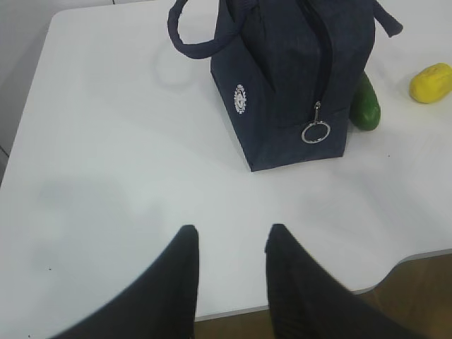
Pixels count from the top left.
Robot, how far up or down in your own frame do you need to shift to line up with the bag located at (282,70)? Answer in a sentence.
It's 0.032 meters up.
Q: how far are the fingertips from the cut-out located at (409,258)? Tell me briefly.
0.331 meters.
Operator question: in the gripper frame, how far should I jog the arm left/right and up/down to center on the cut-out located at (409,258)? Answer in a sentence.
You'd move 0.194 meters right and 0.164 meters down.
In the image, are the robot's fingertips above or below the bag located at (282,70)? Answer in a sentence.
The robot's fingertips appear below the bag located at (282,70) in the image.
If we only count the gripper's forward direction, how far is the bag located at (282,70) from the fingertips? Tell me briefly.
0.236 meters more.
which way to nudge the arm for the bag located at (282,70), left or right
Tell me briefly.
The bag located at (282,70)? right.
